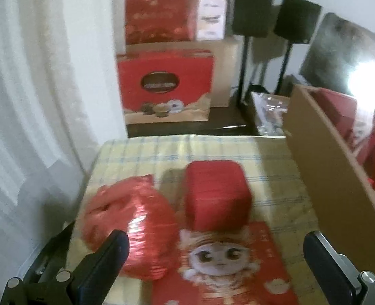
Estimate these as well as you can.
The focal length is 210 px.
The yellow checked desk @ column 136, row 157 lies at a distance from the crinkled red foil bag @ column 136, row 222 of about 19.8 centimeters.
The camera sees the crinkled red foil bag @ column 136, row 222 at a depth of 16.9 centimeters.
The distance from the camera to the cartoon tiger child @ column 231, row 296 is 17.4 centimeters.
The estimated distance from the cartoon tiger child @ column 231, row 296 to the red cube box @ column 218, row 194 is 11.3 centimeters.
The scene depth at the yellow checked desk @ column 136, row 157 is 35.6 centimeters.
The Euclidean distance from the point at column 370, row 97 to the point at column 280, row 121 measures 43.6 centimeters.
Between the point at column 161, row 234 and the red cube box @ column 218, row 194, the greater distance from the camera belongs to the red cube box @ column 218, row 194.
